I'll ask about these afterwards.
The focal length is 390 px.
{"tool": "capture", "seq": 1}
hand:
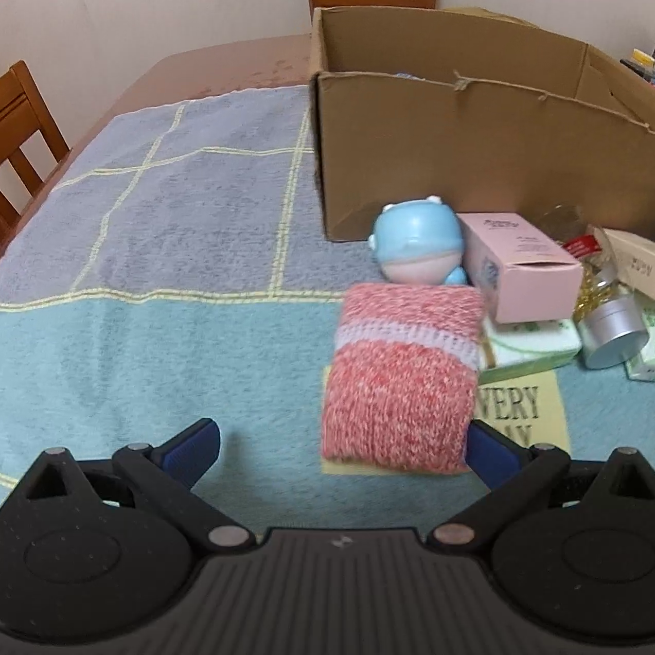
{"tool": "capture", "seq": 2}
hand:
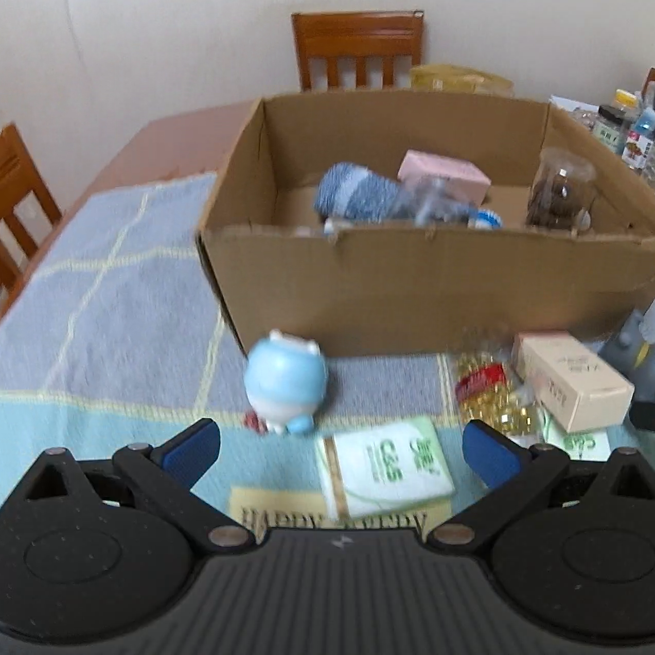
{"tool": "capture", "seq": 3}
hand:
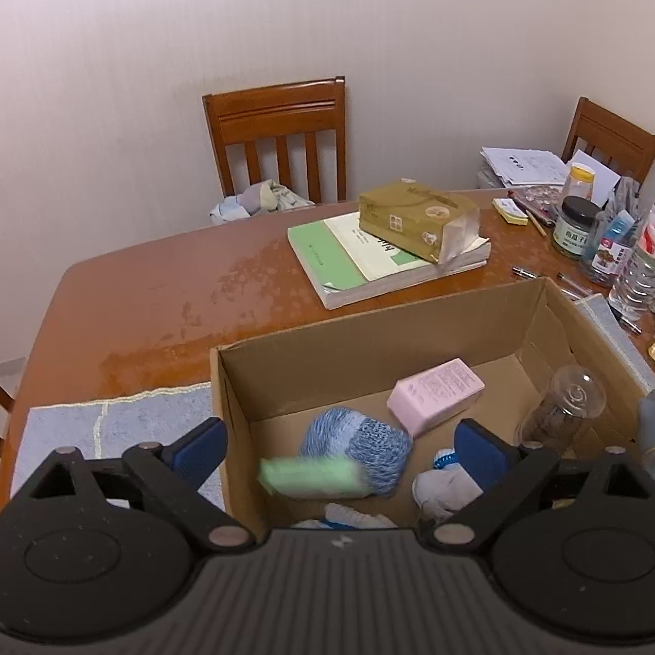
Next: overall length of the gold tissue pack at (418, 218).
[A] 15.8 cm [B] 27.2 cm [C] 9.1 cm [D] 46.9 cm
A
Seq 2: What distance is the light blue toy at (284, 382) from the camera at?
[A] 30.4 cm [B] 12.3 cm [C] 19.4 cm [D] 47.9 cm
C
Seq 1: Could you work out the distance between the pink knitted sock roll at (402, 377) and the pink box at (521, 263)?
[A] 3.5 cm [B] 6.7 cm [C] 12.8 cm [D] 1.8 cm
B
